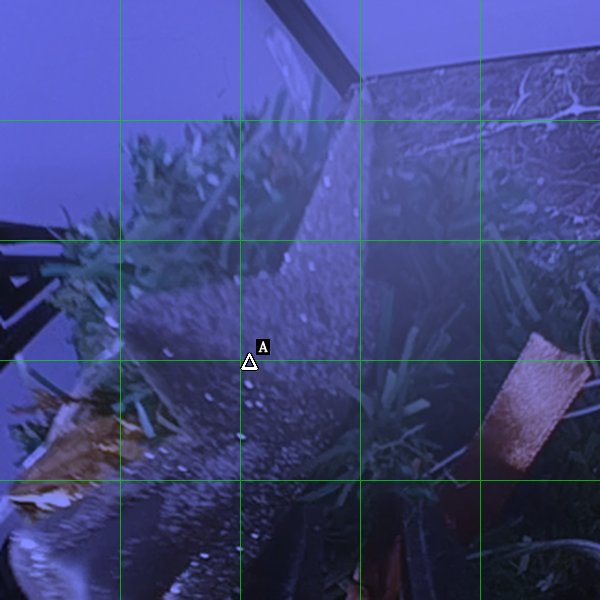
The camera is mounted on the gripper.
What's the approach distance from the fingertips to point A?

0.7 cm

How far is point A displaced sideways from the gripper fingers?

1.6 cm to the left

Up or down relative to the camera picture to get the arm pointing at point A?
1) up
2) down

1

